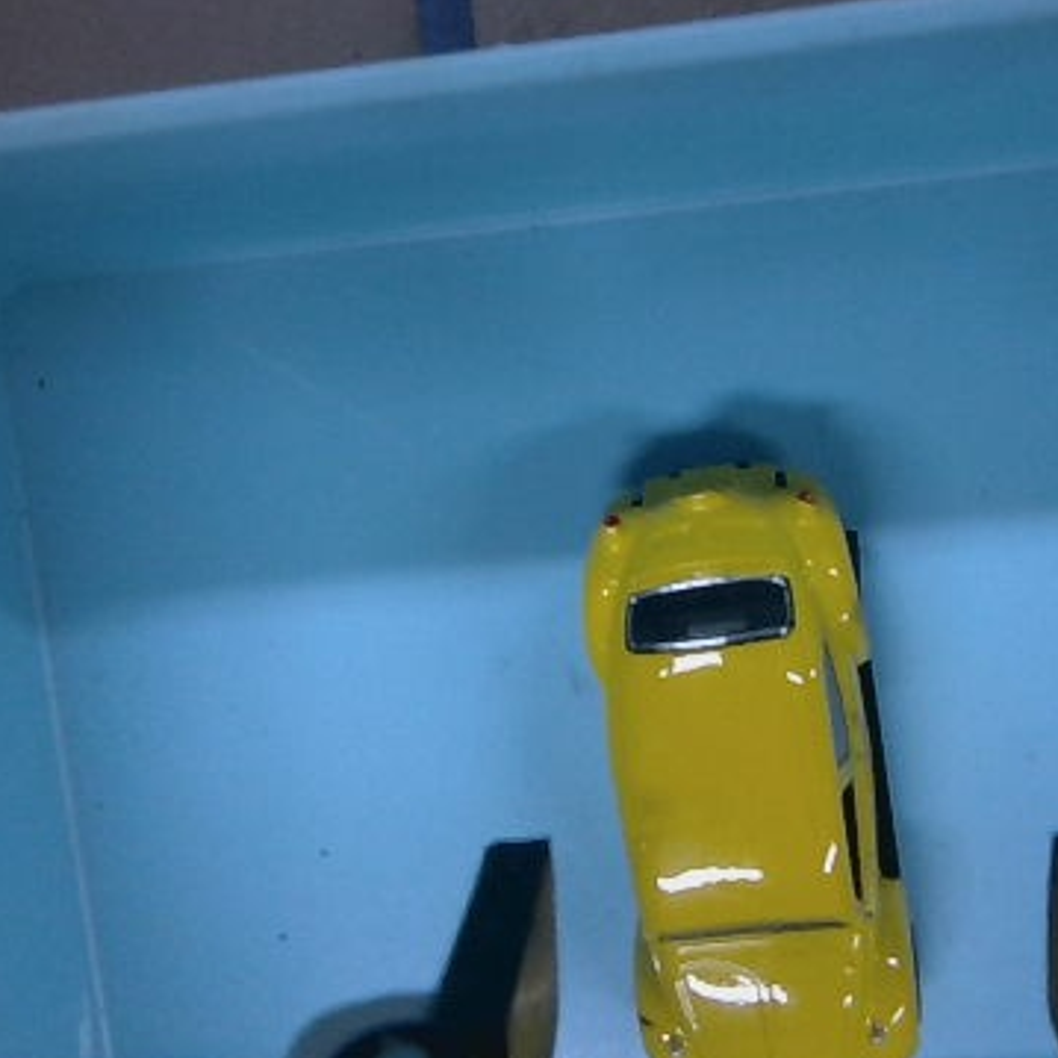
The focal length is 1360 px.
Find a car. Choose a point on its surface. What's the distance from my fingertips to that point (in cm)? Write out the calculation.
Where the fingertips would meet: pixel (802, 921), depth ≈ 16.0 cm
Car: pixel (729, 640), depth ≈ 21.2 cm
Ahead = object depth - fingertip depth = 21.2 - 16.0 = 5.2 cm
Right of the fingertips ≈ -0.8 cm
Down from the fingertips ≈ -2.4 cm
Distance = √(ahead² + right² + down²) = √(5.2² + (-0.8)² + (-2.4)²) = 5.8 cm
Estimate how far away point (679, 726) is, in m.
0.21
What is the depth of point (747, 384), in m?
0.24
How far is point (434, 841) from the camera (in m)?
0.26
